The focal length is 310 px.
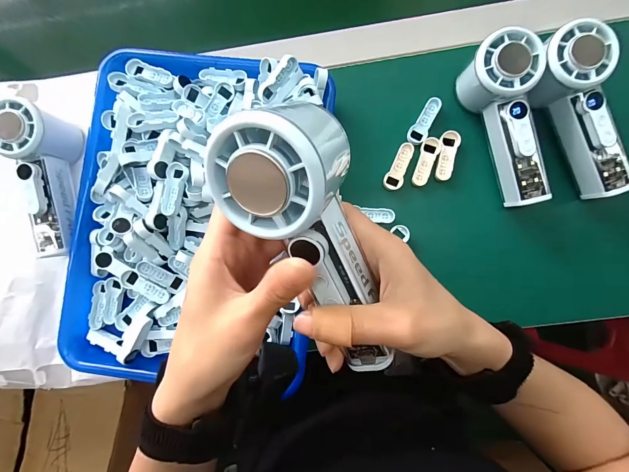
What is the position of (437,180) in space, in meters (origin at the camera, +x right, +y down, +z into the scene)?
(0.127, -0.057, 0.322)

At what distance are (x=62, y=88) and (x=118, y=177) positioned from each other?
0.579ft

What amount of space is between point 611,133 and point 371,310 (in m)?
0.285

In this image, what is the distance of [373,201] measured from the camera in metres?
0.327

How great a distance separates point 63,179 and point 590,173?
522mm

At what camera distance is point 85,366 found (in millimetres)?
314

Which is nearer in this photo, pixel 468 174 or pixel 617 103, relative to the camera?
pixel 468 174

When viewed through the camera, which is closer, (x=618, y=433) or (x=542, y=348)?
(x=618, y=433)

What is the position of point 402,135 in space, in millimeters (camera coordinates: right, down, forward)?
(93, -107, 331)

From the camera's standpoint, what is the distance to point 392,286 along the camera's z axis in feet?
0.559

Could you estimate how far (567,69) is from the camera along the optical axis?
0.269 meters

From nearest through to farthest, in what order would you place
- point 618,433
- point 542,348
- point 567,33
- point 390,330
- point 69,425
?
point 390,330
point 618,433
point 567,33
point 69,425
point 542,348

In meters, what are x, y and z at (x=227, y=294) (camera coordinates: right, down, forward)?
(-0.047, 0.031, 0.168)

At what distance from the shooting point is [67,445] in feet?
1.778

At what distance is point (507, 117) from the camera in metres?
0.282

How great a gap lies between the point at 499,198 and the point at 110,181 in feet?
1.273

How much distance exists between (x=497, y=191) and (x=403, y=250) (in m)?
0.201

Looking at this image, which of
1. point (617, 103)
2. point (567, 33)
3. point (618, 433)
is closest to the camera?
point (618, 433)

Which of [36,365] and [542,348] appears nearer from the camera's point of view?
[36,365]

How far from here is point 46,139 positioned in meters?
0.307

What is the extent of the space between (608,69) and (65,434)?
880 millimetres

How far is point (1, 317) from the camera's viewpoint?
323 millimetres

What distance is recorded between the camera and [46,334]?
338 millimetres
